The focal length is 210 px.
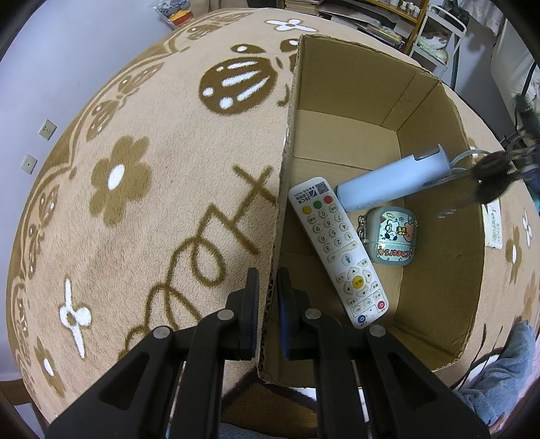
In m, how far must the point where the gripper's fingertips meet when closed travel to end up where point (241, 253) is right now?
0.07

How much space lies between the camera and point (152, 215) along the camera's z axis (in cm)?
19.8

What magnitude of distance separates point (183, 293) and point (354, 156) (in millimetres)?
228

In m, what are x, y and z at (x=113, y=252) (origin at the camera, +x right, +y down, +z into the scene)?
(-0.177, 0.036, 0.190)

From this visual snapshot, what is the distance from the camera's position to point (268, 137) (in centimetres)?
21.3

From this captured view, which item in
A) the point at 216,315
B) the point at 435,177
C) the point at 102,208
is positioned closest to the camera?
the point at 216,315

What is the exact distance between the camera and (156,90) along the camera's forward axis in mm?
241

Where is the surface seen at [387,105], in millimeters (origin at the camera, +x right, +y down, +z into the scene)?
(130, -124, 172)

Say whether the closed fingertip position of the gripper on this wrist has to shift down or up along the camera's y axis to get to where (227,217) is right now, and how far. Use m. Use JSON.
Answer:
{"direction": "up", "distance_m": 0.038}

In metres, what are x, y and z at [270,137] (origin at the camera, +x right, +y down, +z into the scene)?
(0.003, -0.089, 0.213)

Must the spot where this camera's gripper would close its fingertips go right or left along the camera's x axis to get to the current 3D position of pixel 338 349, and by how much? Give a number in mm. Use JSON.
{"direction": "right", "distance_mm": 24}

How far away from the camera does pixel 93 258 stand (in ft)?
0.61

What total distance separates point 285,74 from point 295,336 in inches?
11.58

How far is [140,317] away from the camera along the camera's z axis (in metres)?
0.18

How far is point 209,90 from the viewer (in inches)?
9.08

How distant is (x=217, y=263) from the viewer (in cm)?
19.1

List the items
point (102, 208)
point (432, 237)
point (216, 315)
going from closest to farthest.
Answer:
point (216, 315)
point (432, 237)
point (102, 208)

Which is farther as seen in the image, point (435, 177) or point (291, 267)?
point (291, 267)

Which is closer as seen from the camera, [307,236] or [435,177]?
[435,177]

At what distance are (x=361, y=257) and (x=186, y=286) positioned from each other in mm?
167

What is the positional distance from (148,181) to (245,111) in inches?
5.43

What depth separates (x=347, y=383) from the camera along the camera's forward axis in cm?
4.3

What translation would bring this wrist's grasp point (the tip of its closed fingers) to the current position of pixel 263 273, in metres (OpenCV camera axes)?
(-0.003, 0.014, 0.058)

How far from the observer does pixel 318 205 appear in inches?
7.10

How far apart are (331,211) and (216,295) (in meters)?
0.13

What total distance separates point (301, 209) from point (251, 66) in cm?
22.6

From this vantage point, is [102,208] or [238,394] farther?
[102,208]
